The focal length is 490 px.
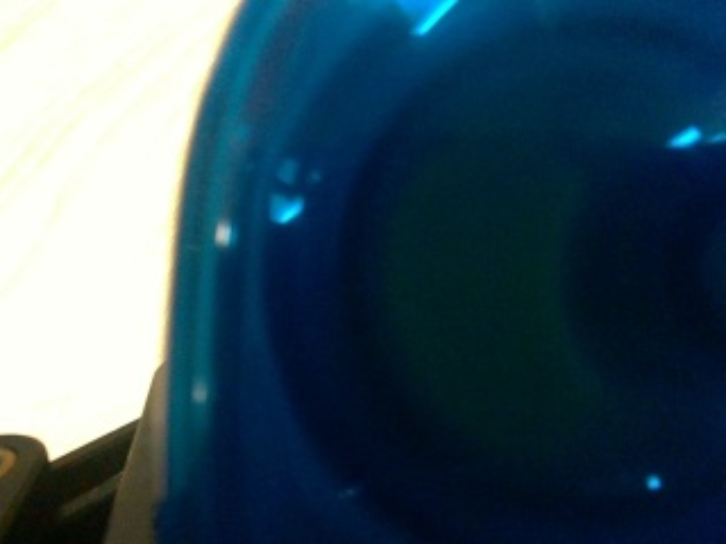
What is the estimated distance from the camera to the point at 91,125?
0.20 m

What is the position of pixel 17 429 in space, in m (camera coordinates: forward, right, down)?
(0.182, -0.131, 0.060)

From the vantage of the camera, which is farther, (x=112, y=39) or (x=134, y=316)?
(x=112, y=39)

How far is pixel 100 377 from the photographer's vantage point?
0.18m

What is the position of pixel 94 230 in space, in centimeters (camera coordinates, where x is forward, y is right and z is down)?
(19.5, -10.8, -1.7)

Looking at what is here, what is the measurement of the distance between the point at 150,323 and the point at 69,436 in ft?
0.17

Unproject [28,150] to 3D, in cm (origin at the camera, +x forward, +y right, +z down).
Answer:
(20.2, -14.0, -5.1)

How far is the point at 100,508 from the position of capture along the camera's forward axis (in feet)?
0.20

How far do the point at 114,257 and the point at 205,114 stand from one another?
69 mm

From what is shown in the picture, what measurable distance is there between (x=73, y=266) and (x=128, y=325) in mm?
34

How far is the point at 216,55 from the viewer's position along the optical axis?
20.8 cm

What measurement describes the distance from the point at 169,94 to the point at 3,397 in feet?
0.45

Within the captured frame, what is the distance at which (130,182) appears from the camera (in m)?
0.20

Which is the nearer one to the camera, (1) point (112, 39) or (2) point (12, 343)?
(2) point (12, 343)

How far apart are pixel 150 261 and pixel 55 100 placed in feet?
0.28

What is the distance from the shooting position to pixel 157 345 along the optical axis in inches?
7.34

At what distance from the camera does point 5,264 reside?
194 millimetres

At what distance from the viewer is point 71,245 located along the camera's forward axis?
0.638ft

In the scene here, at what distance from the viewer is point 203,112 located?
20.3 cm

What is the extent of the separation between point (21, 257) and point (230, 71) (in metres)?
0.11
